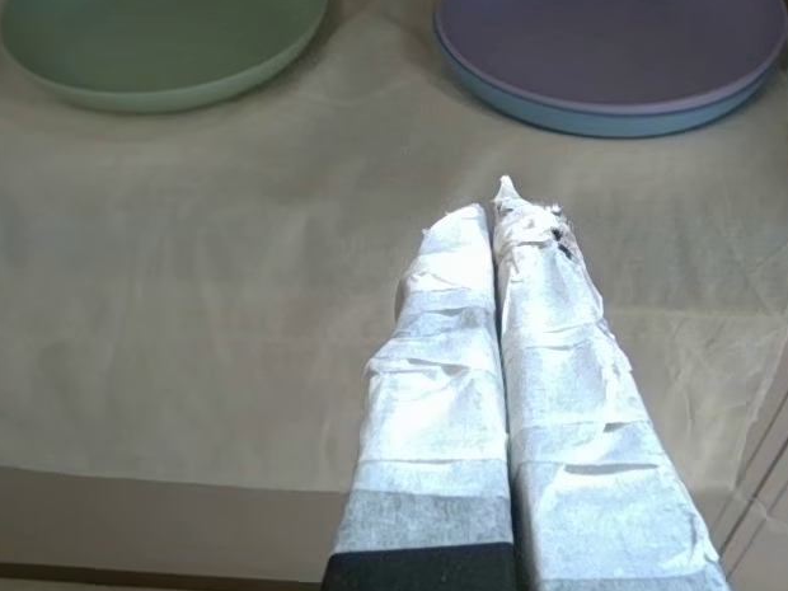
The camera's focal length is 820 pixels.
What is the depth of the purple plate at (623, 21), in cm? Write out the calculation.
Actual size ≈ 19.1 cm
Opposite edges: (435, 21), (787, 21)
Size in the image = 787 - 435 = 352 px
Distance from the camera = focal length × actual size / size in the image = 820 × 19.1 / 352 = 44.5 cm
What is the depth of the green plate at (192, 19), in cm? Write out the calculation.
Actual size ≈ 19.0 cm
Opposite edges: (1, 19), (322, 19)
Size in the image = 322 - 1 = 321 px
Distance from the camera = focal length × actual size / size in the image = 820 × 19.0 / 321 = 48.5 cm
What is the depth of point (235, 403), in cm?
48.2
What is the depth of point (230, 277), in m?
0.429
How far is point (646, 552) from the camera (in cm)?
7.2
